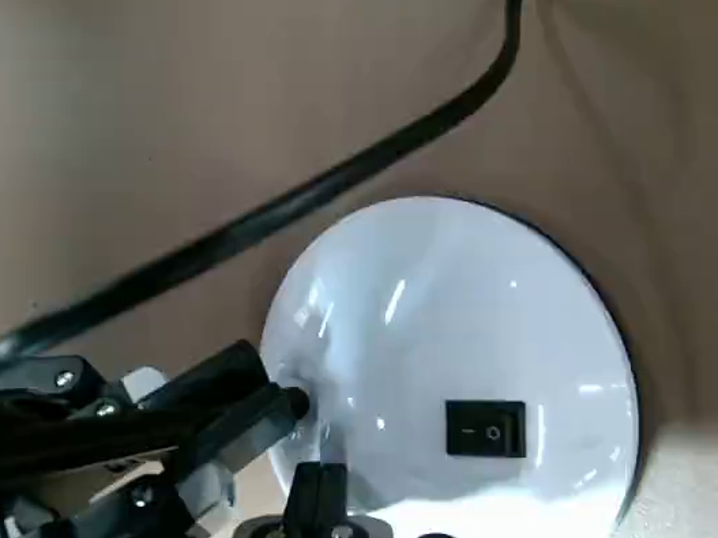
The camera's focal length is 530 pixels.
How far should the jaws open to grab the black rocker switch at x=485, y=428 (inches)? A rough figure will do.
1 inch

From the camera, how far is the black rocker switch at x=485, y=428?
A: 3 inches
B: 6 inches
B: 6 inches

